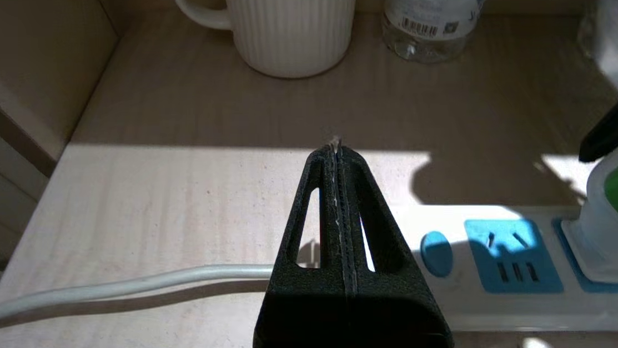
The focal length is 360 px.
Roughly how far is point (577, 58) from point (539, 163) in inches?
4.82

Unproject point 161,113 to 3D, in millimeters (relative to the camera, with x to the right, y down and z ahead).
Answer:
(-108, -44, 260)

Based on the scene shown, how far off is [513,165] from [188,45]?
265 mm

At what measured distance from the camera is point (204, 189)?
22.7cm

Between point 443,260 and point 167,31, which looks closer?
point 443,260

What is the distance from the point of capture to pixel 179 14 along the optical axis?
31.6cm

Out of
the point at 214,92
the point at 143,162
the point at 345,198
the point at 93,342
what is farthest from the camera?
the point at 214,92

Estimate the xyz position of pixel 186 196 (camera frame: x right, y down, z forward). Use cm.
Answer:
(-7.6, 1.4, 22.4)

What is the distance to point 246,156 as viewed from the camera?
0.792 ft

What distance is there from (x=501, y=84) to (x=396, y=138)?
0.351ft

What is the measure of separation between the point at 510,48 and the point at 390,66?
0.11 meters

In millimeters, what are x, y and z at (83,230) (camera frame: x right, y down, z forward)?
(-133, 33, 210)

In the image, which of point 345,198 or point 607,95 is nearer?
point 345,198

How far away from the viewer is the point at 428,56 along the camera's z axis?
28.7cm

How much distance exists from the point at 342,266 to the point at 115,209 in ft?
0.60

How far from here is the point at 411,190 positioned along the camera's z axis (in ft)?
0.75

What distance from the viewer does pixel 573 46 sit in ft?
1.00

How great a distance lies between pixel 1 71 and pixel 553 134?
349 mm

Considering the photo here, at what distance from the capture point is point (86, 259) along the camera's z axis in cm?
20.0

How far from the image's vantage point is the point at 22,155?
0.21 meters

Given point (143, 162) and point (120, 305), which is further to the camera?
point (143, 162)

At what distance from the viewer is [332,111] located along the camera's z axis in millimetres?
266

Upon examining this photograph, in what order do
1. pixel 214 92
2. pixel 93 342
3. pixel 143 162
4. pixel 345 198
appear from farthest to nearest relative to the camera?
1. pixel 214 92
2. pixel 143 162
3. pixel 93 342
4. pixel 345 198
